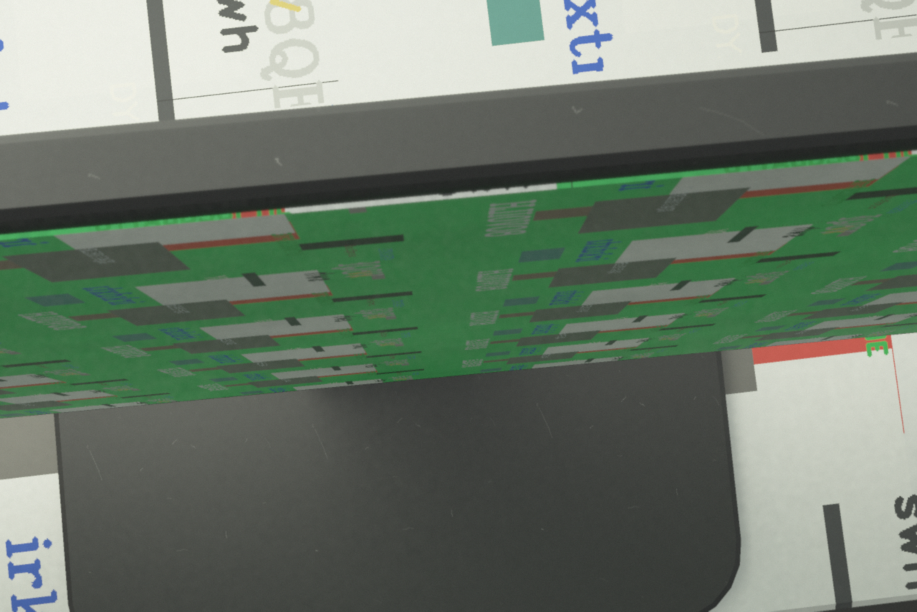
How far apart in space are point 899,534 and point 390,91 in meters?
0.225

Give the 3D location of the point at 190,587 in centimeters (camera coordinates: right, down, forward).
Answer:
(-8.7, 9.1, 61.0)

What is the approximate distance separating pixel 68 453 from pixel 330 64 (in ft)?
0.512

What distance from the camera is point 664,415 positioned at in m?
0.617

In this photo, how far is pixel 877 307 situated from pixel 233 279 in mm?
192

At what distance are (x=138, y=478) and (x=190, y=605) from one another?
1.75 inches

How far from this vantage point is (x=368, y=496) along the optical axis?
614 millimetres

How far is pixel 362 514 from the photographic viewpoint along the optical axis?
0.613 metres

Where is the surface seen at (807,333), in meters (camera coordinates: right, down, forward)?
(0.084, 0.007, 0.451)

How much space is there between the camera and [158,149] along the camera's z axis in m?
0.173

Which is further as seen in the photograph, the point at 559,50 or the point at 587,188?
the point at 559,50

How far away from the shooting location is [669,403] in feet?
2.025

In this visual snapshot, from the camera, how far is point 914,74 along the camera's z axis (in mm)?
174

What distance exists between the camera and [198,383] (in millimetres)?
421

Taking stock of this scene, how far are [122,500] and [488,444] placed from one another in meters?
0.120

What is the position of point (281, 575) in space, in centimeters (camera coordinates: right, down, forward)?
(-5.7, 8.7, 61.1)

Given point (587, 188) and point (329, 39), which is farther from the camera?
point (329, 39)

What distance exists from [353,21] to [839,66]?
1.560 ft

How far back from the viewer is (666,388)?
61.8 cm

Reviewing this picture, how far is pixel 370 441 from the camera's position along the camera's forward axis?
615mm

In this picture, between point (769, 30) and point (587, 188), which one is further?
point (769, 30)
